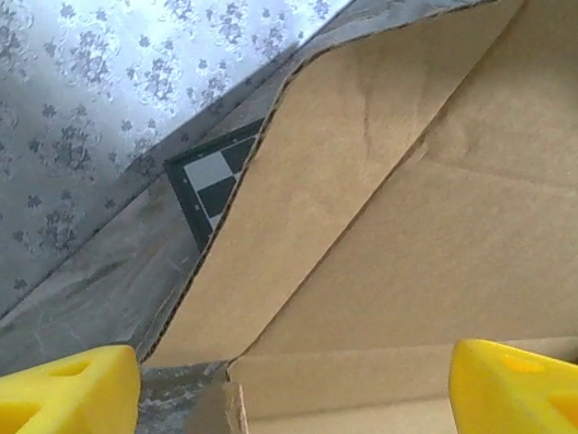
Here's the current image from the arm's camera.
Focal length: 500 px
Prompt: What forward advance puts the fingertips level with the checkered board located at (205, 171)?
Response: approx. 15.4 inches

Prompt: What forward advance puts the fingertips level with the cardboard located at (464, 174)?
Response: approx. 2.2 inches

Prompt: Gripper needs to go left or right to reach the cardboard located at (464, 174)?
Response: right

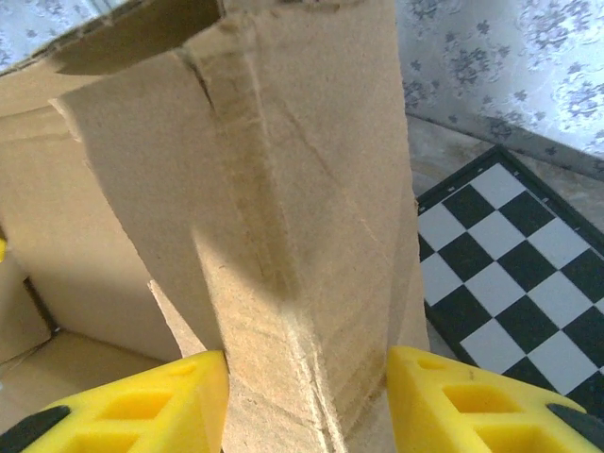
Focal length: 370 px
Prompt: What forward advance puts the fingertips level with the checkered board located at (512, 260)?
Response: approx. 9.4 inches

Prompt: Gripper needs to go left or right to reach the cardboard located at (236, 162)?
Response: left

